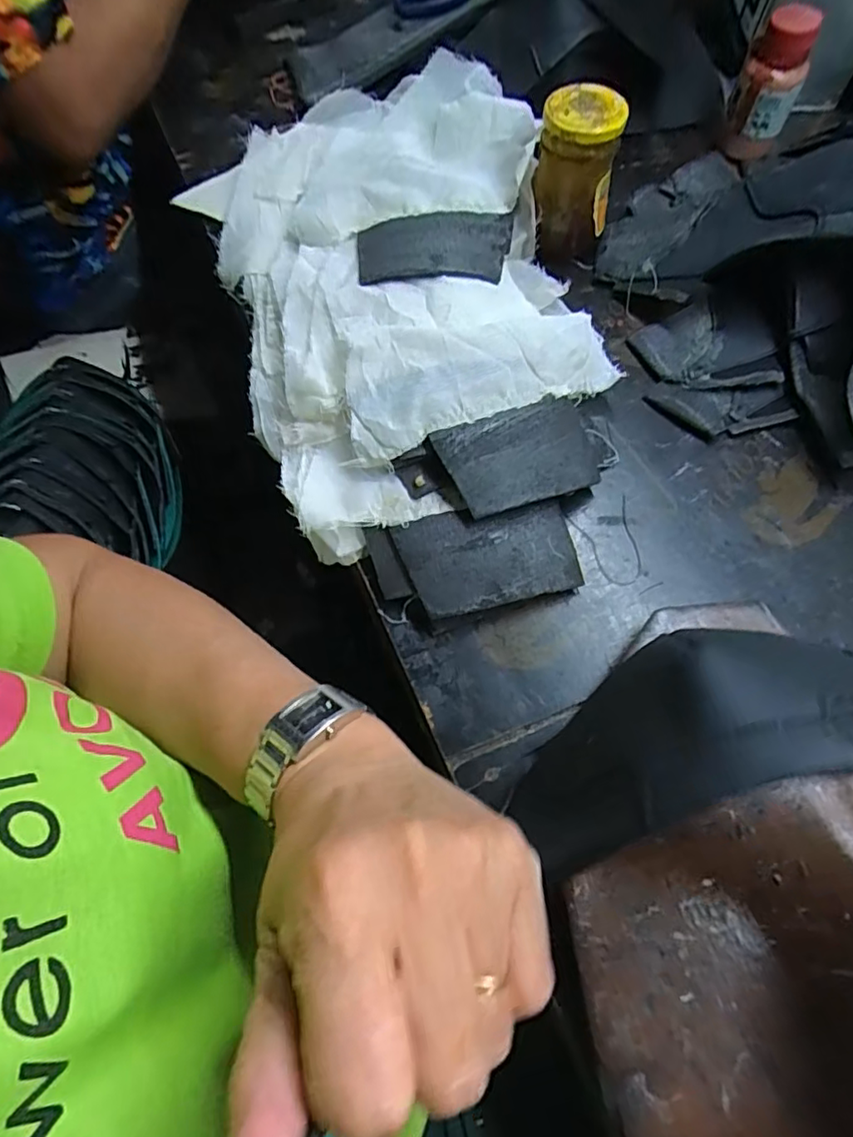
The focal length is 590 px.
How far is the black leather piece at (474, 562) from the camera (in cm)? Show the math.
Endpoints: (406, 576), (571, 537)
True size ≈ 10.5 cm
Size in pixels = √((571 - 406)² + (576 - 537)²) = 170 px
Distance from the camera = focal length · true size / size in pixels = 590 · 10.5 / 170 = 36.4 cm
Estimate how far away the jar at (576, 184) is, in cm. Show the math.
Endpoints: (590, 83), (560, 265)
True size ≈ 14.2 cm
Size in pixels = √((590 - 560)² + (265 - 83)²) = 184 px
Distance from the camera = focal length · true size / size in pixels = 590 · 14.2 / 184 = 45.5 cm
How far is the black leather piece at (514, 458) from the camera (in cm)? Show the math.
Endpoints: (450, 479), (589, 437)
True size ≈ 9.3 cm
Size in pixels = √((589 - 450)² + (479 - 437)²) = 145 px
Distance from the camera = focal length · true size / size in pixels = 590 · 9.3 / 145 = 37.8 cm
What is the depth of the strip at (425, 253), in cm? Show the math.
Endpoints: (356, 249), (510, 247)
True size ≈ 11.6 cm
Size in pixels = √((510 - 356)² + (249 - 247)²) = 154 px
Distance from the camera = focal length · true size / size in pixels = 590 · 11.6 / 154 = 44.4 cm
